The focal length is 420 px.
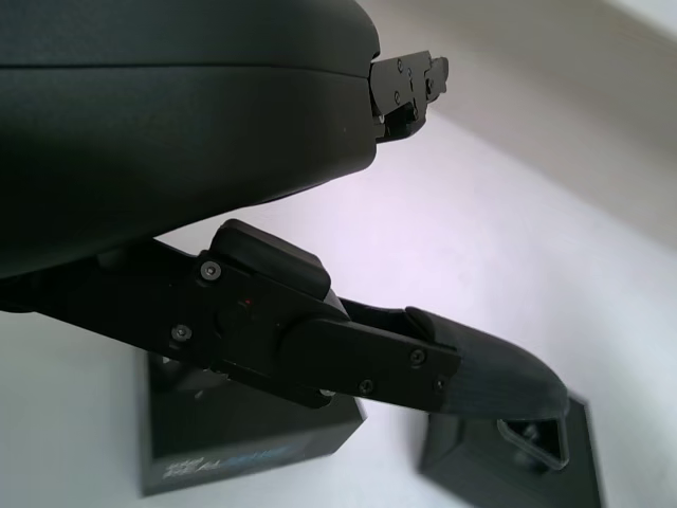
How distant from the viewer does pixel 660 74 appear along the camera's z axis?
0.393 metres

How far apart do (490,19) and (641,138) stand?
199mm

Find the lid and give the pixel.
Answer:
(234,450)

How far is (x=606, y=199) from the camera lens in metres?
0.466

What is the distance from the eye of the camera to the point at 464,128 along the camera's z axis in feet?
1.588

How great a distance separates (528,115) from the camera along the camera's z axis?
1.486 feet

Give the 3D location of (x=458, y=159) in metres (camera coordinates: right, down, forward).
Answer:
(0.123, -0.094, 0.423)

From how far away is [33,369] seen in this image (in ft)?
0.607

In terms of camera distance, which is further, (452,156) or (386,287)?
(452,156)

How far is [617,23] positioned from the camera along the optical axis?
0.382m

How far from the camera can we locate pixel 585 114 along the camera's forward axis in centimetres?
43.4

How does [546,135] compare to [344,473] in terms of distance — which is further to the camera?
[546,135]

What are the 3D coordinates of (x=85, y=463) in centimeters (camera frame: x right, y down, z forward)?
(-10.7, 8.9, 17.3)

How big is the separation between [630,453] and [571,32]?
371 mm

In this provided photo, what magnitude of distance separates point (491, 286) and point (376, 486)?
0.185 metres

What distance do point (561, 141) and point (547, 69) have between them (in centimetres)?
7.9

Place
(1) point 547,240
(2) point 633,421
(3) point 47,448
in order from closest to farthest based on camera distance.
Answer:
(3) point 47,448, (2) point 633,421, (1) point 547,240

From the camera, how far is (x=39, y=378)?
0.184 m
